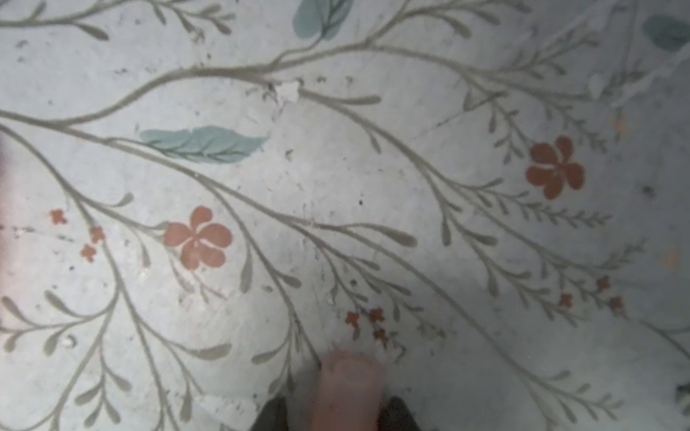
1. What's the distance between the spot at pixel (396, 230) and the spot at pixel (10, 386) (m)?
0.11 meters
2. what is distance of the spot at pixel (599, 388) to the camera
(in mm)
98 millimeters
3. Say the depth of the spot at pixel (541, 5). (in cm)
8 centimeters
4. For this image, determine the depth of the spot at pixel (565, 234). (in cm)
9 centimeters
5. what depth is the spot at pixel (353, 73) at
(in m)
0.08 meters
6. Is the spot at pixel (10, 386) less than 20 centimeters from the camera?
yes
